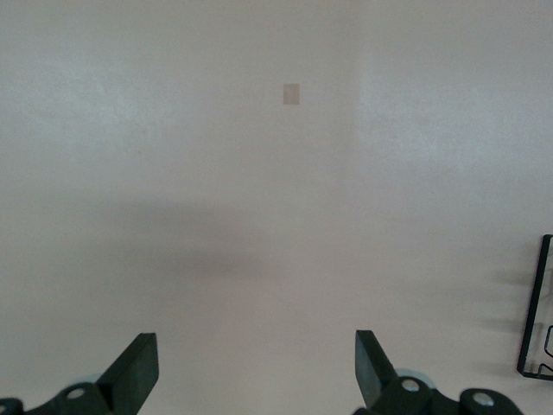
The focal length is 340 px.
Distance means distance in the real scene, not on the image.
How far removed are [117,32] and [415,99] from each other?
45.7 centimetres

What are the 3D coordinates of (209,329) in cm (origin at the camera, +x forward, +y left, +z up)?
(55.7, 11.6, -19.8)

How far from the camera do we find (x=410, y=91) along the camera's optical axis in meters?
0.483

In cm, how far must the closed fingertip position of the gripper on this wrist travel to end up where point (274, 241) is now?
36.5

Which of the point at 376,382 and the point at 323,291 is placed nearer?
the point at 376,382

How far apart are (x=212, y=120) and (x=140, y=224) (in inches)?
8.01

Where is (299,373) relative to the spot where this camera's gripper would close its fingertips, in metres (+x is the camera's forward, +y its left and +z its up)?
(0.391, -0.044, -0.207)

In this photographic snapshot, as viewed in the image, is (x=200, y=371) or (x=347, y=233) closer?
(x=347, y=233)

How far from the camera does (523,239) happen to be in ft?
1.640

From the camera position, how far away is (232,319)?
1.809 ft

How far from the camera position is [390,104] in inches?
19.21

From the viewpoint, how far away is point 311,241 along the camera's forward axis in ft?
1.720

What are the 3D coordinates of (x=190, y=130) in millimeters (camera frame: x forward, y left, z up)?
(515, 136, 125)

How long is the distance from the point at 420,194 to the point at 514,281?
19.9 cm

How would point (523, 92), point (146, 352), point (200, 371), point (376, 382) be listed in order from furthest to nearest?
point (200, 371)
point (523, 92)
point (146, 352)
point (376, 382)

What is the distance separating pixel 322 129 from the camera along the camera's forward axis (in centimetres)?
50.0

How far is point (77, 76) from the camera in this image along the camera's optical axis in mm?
516

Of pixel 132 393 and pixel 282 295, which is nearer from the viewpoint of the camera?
pixel 132 393

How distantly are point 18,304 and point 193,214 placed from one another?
1.163 ft

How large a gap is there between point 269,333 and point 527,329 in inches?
15.91

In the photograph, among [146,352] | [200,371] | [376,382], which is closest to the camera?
[376,382]

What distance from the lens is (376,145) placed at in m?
0.497

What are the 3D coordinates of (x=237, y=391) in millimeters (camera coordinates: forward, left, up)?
(569, 72, -307)

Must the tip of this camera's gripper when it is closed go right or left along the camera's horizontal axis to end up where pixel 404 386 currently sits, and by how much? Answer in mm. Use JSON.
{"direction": "right", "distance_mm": 49}

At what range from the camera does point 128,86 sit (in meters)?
0.512

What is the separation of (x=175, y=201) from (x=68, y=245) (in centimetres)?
20.3

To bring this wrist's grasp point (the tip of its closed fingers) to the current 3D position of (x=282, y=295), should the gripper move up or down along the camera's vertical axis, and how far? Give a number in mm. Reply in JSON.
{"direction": "down", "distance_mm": 73}
